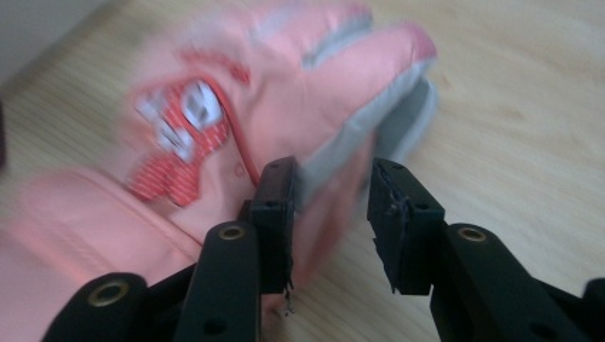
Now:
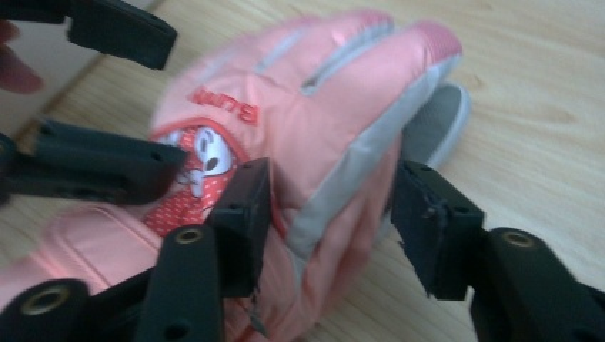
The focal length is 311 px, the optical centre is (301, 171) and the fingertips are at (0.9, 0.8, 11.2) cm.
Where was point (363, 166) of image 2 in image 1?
[352, 142]
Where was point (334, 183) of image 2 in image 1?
[327, 154]
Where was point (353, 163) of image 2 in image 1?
[345, 138]
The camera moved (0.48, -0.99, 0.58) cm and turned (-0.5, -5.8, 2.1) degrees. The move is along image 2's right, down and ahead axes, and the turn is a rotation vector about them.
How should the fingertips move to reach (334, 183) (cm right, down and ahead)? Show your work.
In image 1: (327, 154)
Lens distortion: small
Corrected for the turn = (327, 154) rotated by (0.5, 5.8, -2.1) degrees = (358, 149)
Shift in y = 149 - 183 = -34 px
Pixels from centre = 149 - 171 = -22 px
Depth = (focal length · move down - pixels from centre · move ahead) / shift = (311 · (-0.99) - (-22) · 0.58) / (-34) = (-307.89 - (-12.76)) / (-34) = -295.13 / (-34) = 8.7 cm
Right of the camera = (x - centre x) · depth / focal length = (334 - 301) · 8.7 / 311 = 0.9 cm
Down from the camera = (y - centre y) · depth / focal length = (183 - 171) · 8.7 / 311 = 0.3 cm
From the fingertips = (right, down, depth) - fingertips = (0.9, 0.3, 8.7) - (0.9, 0.8, 11.2) = (0.0, -0.5, -2.5) cm
If I closed now, would that point be between the fingertips? maybe
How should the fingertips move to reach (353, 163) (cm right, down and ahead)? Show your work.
In image 1: (345, 138)
Lens distortion: small
Corrected for the turn = (345, 138) rotated by (0.5, 5.8, -2.1) degrees = (376, 132)
Shift in y = 132 - 163 = -31 px
Pixels from centre = 132 - 171 = -39 px
Depth = (focal length · move down - pixels from centre · move ahead) / shift = (311 · (-0.99) - (-39) · 0.58) / (-31) = (-307.89 - (-22.62)) / (-31) = -285.27 / (-31) = 9.2 cm
Right of the camera = (x - centre x) · depth / focal length = (353 - 301) · 9.2 / 311 = 1.5 cm
Down from the camera = (y - centre y) · depth / focal length = (163 - 171) · 9.2 / 311 = -0.2 cm
From the fingertips = (right, down, depth) - fingertips = (1.5, -0.2, 9.2) - (0.9, 0.8, 11.2) = (0.6, -1.0, -2.0) cm
If I closed now, would that point be between the fingertips? maybe
